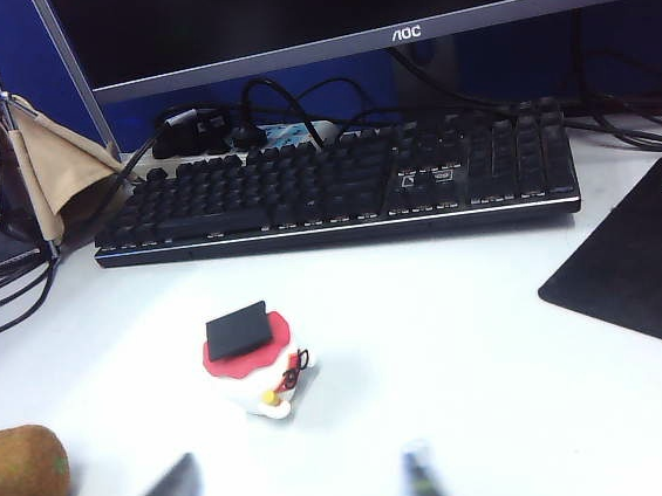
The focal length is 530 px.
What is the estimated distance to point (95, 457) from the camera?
1.054 feet

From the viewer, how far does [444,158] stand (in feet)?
1.474

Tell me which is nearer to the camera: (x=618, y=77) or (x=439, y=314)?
(x=439, y=314)

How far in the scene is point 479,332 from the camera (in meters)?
0.322

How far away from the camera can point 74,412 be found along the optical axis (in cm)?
36.0

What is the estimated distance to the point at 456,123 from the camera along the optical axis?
1.582 ft

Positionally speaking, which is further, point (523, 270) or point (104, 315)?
point (104, 315)

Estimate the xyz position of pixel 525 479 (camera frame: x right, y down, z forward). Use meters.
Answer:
(0.088, 0.105, 0.240)

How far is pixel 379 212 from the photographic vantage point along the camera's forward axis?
426 mm

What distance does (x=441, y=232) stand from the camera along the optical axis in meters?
0.425

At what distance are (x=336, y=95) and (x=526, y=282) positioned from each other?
1.258 ft

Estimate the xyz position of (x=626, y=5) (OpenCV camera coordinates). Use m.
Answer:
(0.276, -0.227, 0.490)

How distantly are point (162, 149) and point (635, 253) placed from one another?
1.699ft

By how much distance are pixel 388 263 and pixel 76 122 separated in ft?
1.931

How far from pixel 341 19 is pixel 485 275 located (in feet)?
0.791

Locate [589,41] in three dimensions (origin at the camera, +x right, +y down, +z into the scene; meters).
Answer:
(0.254, -0.203, 0.518)

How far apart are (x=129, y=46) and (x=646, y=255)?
0.459m

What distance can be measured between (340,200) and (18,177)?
331 mm

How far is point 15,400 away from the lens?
0.388 m

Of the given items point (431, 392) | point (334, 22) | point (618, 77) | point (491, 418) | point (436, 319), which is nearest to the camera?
point (491, 418)

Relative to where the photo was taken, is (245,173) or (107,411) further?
(245,173)

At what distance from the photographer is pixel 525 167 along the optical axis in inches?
15.76

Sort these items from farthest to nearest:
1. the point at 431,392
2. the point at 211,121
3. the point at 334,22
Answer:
the point at 211,121, the point at 334,22, the point at 431,392
